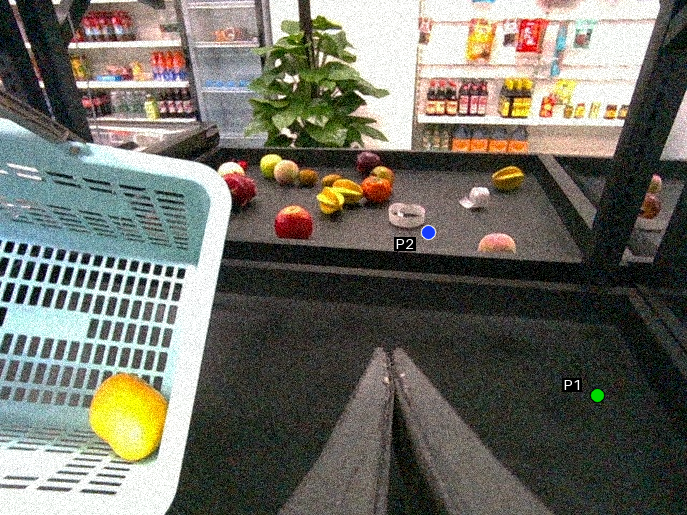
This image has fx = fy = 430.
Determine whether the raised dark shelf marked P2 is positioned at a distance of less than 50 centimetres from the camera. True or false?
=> false
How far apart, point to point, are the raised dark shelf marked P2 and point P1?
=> 55.2 centimetres
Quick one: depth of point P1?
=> 61.2 centimetres
